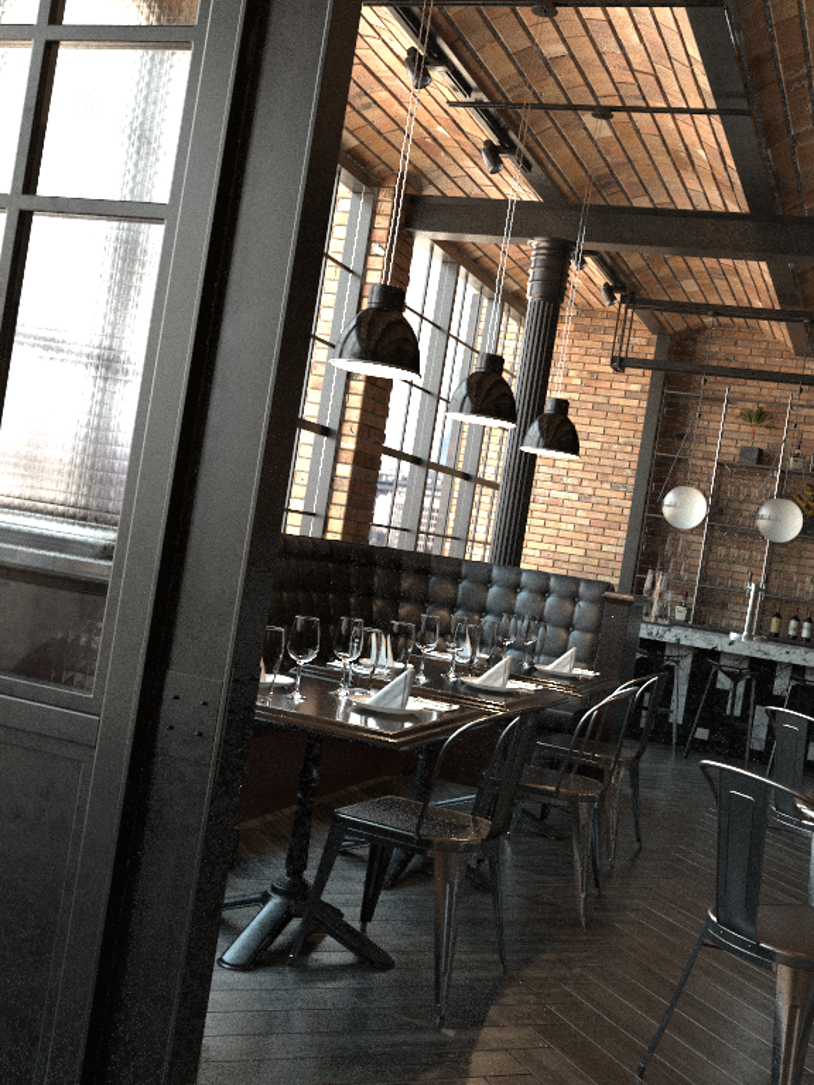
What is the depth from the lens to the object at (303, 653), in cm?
375.5
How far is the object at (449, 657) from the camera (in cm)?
585.0
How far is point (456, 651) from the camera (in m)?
4.973
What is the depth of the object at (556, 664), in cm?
590.7
